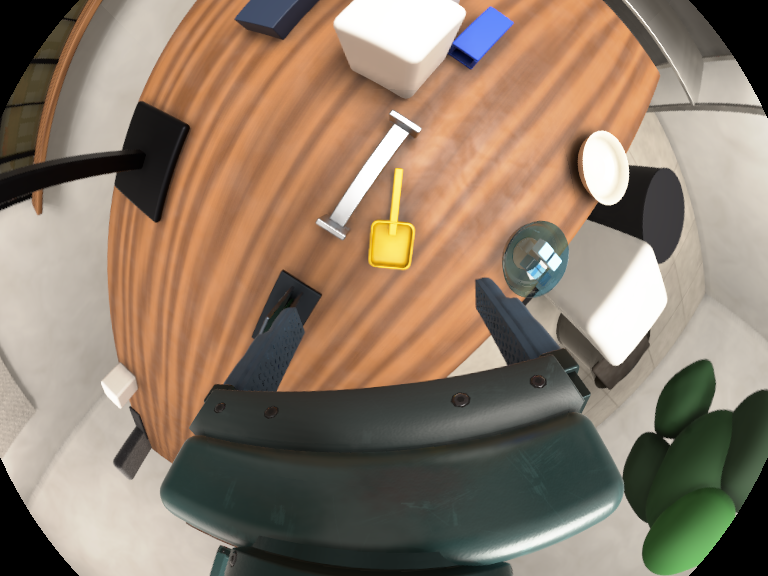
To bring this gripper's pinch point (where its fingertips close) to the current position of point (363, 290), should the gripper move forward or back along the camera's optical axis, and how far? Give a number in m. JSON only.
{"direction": "forward", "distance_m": 0.205}

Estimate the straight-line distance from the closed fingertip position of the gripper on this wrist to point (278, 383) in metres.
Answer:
0.075

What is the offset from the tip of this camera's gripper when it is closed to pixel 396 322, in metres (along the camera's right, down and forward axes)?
(0.018, 0.040, 0.226)

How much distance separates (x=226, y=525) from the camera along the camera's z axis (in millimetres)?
28

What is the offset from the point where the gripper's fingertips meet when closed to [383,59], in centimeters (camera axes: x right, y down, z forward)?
(-0.1, -21.7, 0.9)

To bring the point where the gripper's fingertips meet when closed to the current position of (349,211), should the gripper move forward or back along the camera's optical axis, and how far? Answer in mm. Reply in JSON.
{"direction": "forward", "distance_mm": 139}

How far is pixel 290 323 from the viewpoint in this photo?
0.143 meters

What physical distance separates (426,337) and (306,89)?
39.8 cm

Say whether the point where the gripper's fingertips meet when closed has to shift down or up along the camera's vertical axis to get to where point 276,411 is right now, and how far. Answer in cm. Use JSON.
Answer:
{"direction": "down", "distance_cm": 2.2}

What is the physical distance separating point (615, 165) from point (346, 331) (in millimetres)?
513

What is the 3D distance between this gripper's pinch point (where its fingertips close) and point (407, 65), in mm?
200

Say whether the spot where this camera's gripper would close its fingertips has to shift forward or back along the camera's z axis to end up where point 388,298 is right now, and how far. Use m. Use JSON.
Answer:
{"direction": "forward", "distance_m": 0.209}

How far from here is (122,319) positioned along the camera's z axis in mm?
416

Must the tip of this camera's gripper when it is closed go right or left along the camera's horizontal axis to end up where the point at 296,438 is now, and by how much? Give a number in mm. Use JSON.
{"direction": "left", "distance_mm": 22}

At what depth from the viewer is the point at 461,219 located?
0.311m

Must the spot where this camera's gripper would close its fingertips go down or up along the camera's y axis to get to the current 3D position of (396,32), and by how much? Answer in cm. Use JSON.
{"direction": "up", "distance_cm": 21.9}

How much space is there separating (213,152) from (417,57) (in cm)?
30.6

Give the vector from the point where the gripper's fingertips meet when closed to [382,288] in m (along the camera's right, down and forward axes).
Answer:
(-0.003, -0.011, 0.203)

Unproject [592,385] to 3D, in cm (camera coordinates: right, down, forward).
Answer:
(175.5, 82.1, 150.5)

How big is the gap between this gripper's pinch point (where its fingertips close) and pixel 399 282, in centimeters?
20.1
